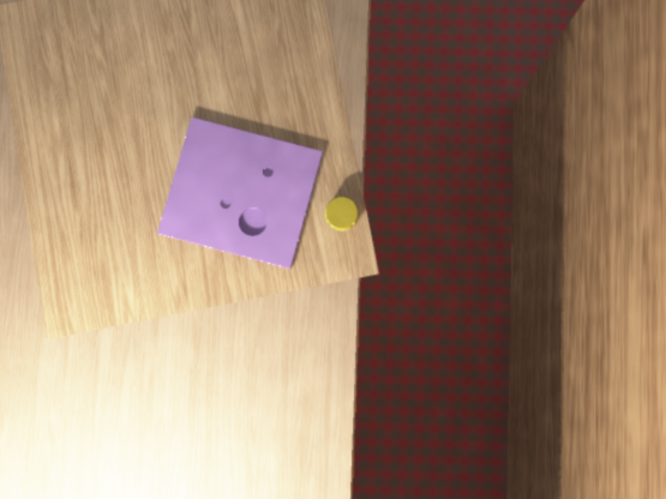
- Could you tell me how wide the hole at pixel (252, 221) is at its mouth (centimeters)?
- 3.6 cm
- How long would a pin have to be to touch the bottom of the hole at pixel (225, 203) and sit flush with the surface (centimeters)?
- 0.4 cm
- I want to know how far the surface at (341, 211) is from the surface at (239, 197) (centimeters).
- 13.3 cm
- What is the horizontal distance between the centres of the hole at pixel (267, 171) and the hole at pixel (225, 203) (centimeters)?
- 6.7 cm
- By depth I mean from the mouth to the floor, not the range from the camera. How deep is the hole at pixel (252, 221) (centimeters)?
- 0.7 cm
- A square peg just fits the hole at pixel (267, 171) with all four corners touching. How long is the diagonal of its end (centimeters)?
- 1.4 cm
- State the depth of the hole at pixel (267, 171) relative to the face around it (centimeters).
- 0.6 cm
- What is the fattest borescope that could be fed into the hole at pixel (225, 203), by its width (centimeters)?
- 1.4 cm
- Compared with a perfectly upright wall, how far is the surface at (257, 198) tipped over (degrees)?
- 90 deg
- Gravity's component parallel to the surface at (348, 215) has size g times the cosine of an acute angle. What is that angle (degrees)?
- 89 deg
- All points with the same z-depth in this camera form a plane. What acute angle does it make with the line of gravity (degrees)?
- 84 deg
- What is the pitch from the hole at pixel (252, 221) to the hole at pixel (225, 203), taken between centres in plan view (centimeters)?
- 4.2 cm
